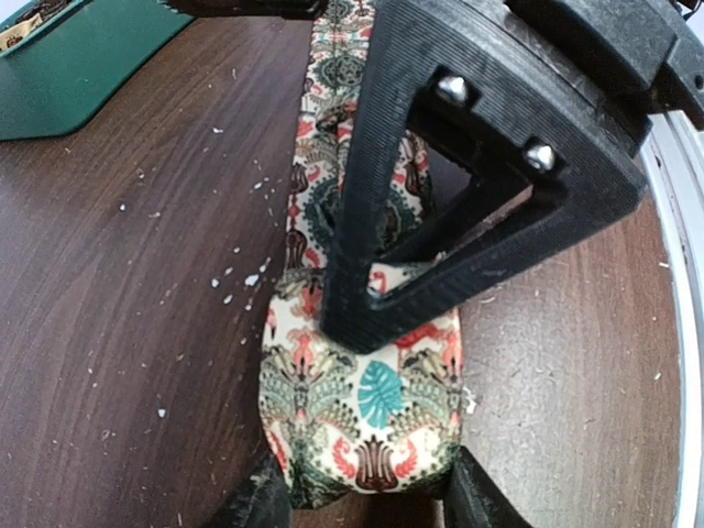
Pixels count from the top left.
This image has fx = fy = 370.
[INFO] the spot at pixel column 474, row 129 camera distance: 68 millimetres.
[INFO] the spot at pixel column 136, row 22 observed depth: 206 millimetres.
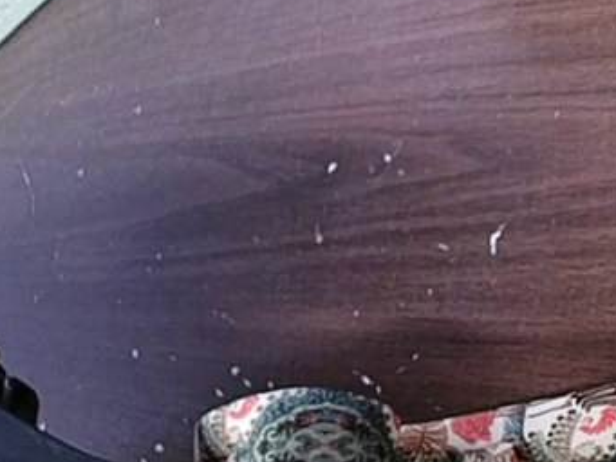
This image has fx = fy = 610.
[INFO] the spot at pixel column 143, row 203 camera distance: 269 millimetres.
[INFO] the spot at pixel column 8, row 35 observed depth: 449 millimetres.
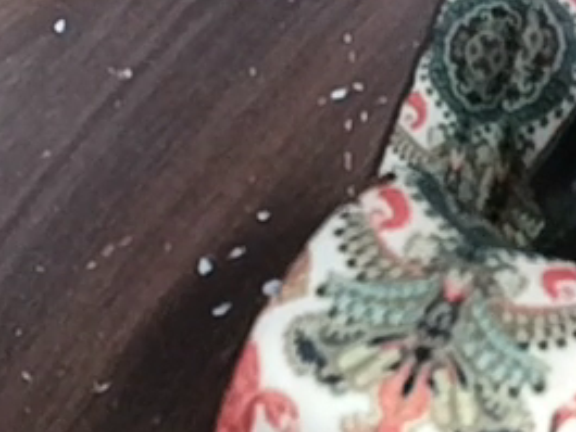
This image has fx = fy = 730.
[INFO] the spot at pixel column 381, row 100 camera distance: 168 millimetres.
[INFO] the spot at pixel column 18, row 278 observed depth: 151 millimetres.
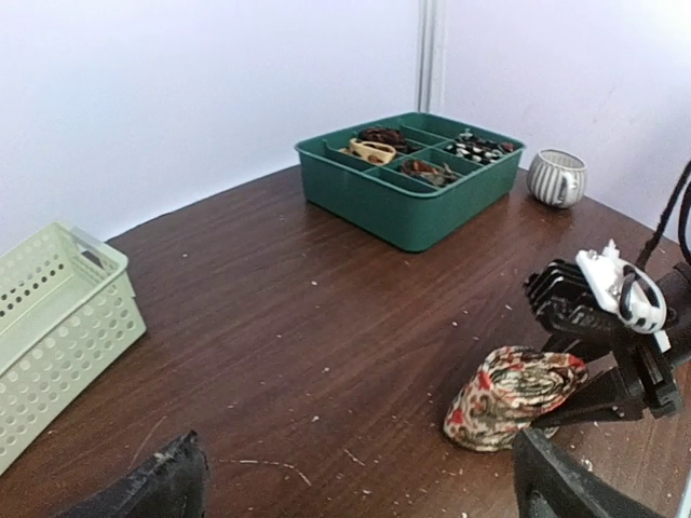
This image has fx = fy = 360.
[INFO] the spot at pixel column 523, row 323 camera distance: 335 millimetres.
[INFO] the spot at pixel column 96, row 442 observed depth: 223 millimetres.
